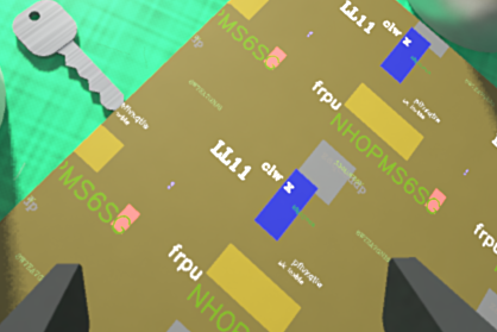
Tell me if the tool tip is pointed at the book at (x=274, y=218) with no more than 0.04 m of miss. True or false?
True
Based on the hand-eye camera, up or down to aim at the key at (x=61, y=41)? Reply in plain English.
In this camera frame, the fingers aim at the key at (x=61, y=41) once they move up.
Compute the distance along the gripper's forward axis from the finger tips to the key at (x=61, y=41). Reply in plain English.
Depth-wise, along the approach, the key at (x=61, y=41) lies in front of the fingers by 0.085 m.
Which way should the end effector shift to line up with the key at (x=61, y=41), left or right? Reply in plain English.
To bring the tool in line with the key at (x=61, y=41), nudge it left.
